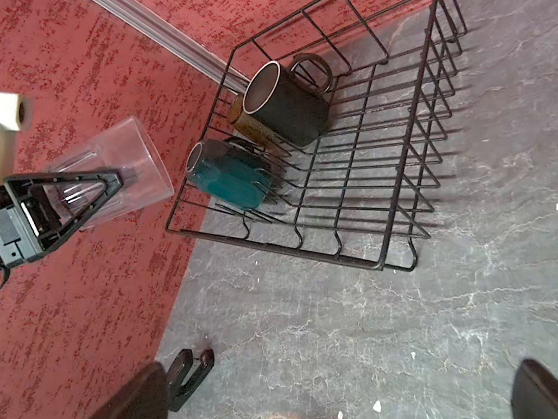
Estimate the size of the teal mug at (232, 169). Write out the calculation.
True span: about 12.7 cm
Edges: (191, 149), (269, 188)
Apparent span = sqrt((269 - 191)^2 + (188 - 149)^2) = 87 px
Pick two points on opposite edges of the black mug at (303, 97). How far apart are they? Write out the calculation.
True span: about 11.4 cm
Edges: (259, 69), (328, 114)
Apparent span = sqrt((328 - 259)^2 + (114 - 69)^2) = 82 px
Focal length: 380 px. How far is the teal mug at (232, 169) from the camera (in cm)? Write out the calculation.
Distance = focal length * true span / apparent span = 380 * 12.7 / 87 = 55.5 cm
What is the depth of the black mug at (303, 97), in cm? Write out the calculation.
Distance = focal length * true span / apparent span = 380 * 11.4 / 82 = 52.8 cm
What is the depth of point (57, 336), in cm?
65.7
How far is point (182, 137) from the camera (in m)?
0.832
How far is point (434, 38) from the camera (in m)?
0.507
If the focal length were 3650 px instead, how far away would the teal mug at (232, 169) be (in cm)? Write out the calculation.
Distance = focal length * true span / apparent span = 3650 * 12.7 / 87 = 532.8 cm
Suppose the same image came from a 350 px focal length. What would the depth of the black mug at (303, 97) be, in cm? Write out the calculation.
Distance = focal length * true span / apparent span = 350 * 11.4 / 82 = 48.7 cm
